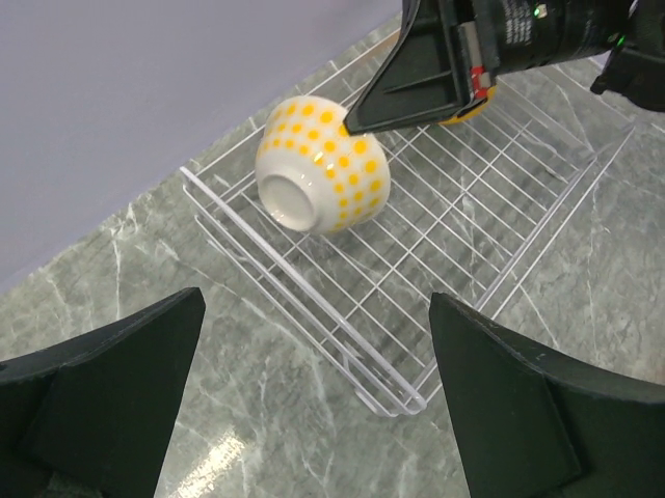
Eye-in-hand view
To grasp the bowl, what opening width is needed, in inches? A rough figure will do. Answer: approx. 4 inches
